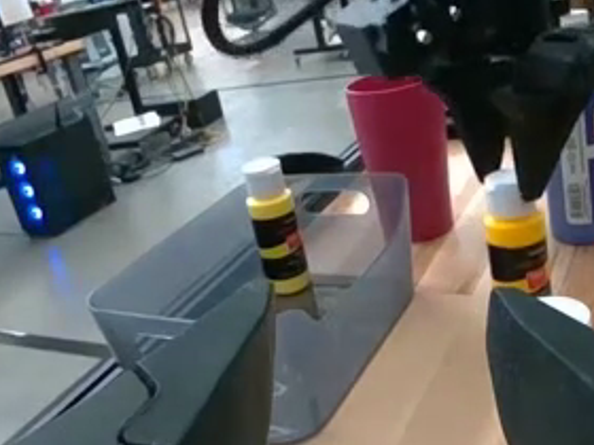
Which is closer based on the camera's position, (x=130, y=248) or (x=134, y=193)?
(x=130, y=248)

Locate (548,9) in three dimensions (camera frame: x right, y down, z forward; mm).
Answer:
(121, -103, 325)

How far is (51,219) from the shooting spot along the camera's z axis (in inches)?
138.18

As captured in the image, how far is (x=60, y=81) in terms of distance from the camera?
3.895m

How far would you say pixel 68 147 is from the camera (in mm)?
3571

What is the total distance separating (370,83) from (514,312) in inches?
18.88

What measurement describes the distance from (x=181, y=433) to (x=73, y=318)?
2.628 meters

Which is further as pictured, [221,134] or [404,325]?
[221,134]

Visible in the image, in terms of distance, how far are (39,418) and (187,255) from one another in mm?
1758

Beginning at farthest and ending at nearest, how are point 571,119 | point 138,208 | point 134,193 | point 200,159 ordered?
1. point 200,159
2. point 134,193
3. point 138,208
4. point 571,119

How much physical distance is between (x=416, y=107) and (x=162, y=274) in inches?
8.79

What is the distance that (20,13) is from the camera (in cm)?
303.4

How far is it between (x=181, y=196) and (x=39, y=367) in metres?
1.461

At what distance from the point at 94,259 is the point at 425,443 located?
288.4cm

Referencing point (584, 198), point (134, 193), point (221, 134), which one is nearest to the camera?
point (584, 198)

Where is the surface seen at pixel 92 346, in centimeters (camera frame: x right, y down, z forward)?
(-67.5, 40.9, 230.9)

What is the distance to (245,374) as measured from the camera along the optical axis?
0.263ft

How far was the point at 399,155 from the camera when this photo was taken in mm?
525

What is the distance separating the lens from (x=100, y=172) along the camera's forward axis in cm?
374.1

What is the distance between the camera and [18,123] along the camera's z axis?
347.2 centimetres

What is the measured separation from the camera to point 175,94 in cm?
520.4

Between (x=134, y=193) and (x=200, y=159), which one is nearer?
(x=134, y=193)

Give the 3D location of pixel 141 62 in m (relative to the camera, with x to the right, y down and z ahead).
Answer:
(-1.081, -1.116, 4.814)
